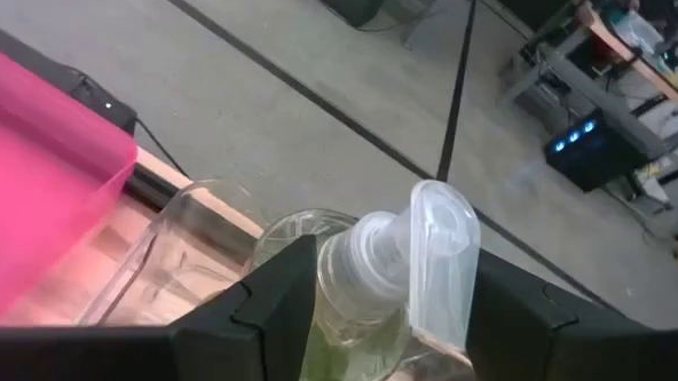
Query: what is distance of the spot at (x=649, y=15) to the camera
Result: About 263.2 cm.
Query: what is distance of the pump bottle at (x=368, y=311) to the camera
Result: About 9.7 cm.
Query: what is distance of the spot at (x=397, y=261) to the camera
Result: About 8.6 cm.
Query: what is distance of the spot at (x=531, y=220) to the camera
Result: About 236.7 cm.
